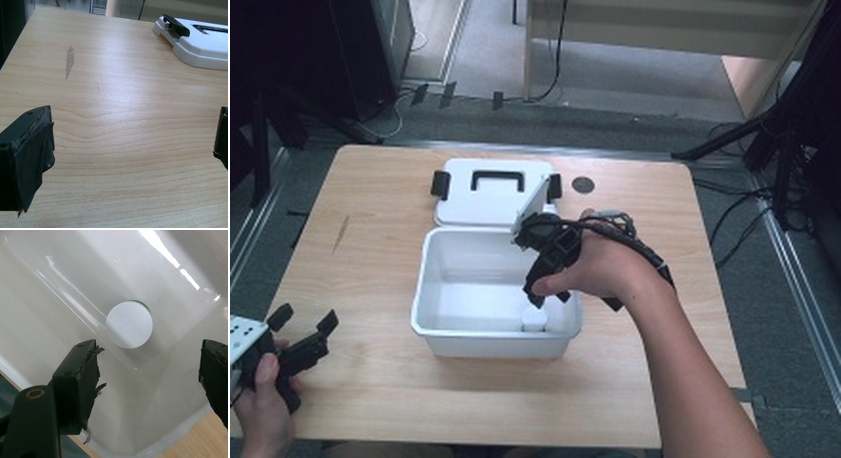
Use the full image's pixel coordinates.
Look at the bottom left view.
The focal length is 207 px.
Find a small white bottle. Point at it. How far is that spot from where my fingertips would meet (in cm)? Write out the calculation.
Where the fingertips would meet: pixel (149, 356), depth ≈ 11.2 cm
Small white bottle: pixel (130, 323), depth ≈ 17.3 cm
Forward = object depth - fingertip depth = 17.3 - 11.2 = 6.1 cm
Right of the fingertips ≈ -1.0 cm
Down from the fingertips ≈ -2.3 cm
Straight-line distance = √(forward² + right² + down²) = √(6.1² + (-1.0)² + (-2.3)²) = 6.6 cm
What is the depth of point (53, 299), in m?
0.224
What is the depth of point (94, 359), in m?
0.091
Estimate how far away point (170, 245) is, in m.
0.208
